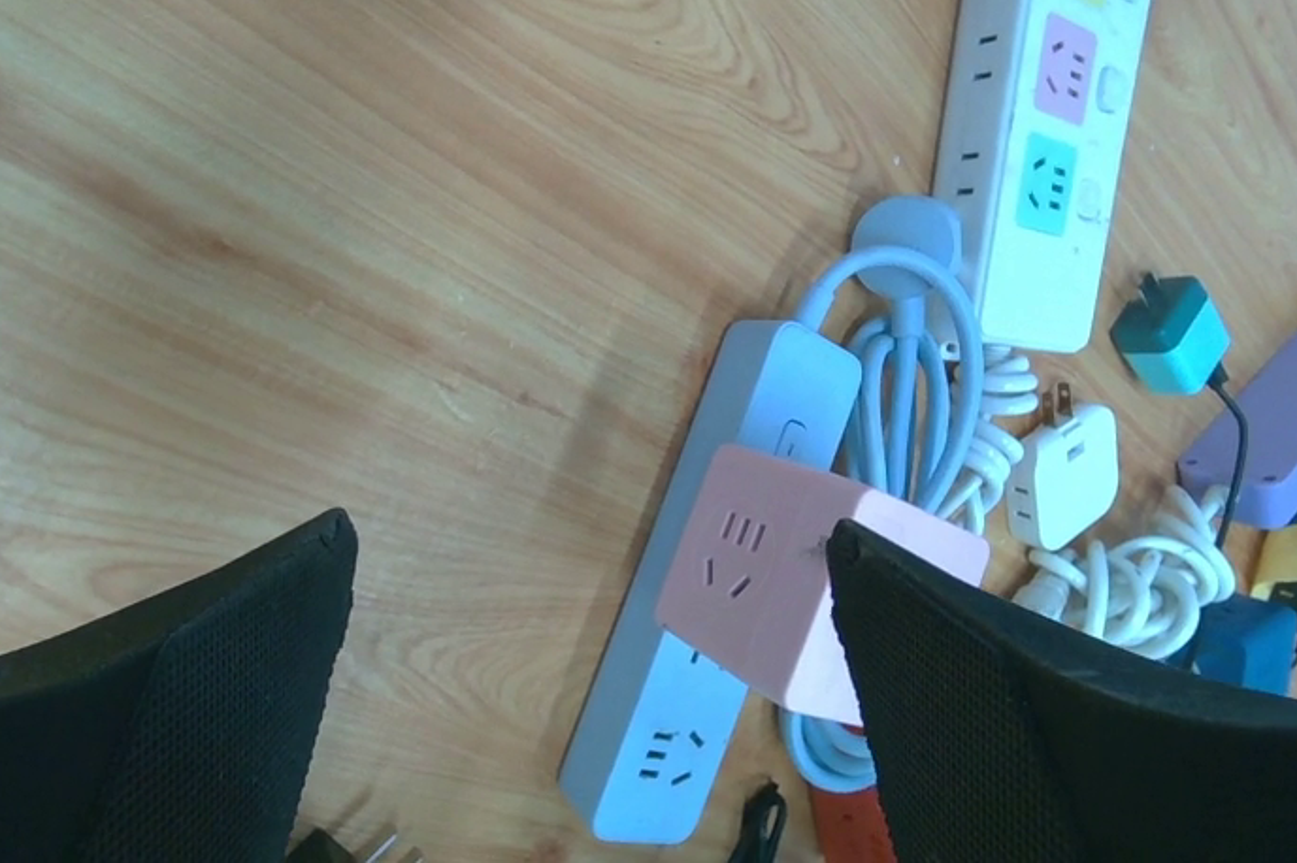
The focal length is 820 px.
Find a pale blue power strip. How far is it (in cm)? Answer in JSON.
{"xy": [655, 726], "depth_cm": 25.4}
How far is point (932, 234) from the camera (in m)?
0.277
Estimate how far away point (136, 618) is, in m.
0.093
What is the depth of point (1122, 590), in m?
0.370
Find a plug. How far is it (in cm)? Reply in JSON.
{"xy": [1171, 336], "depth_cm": 37.9}
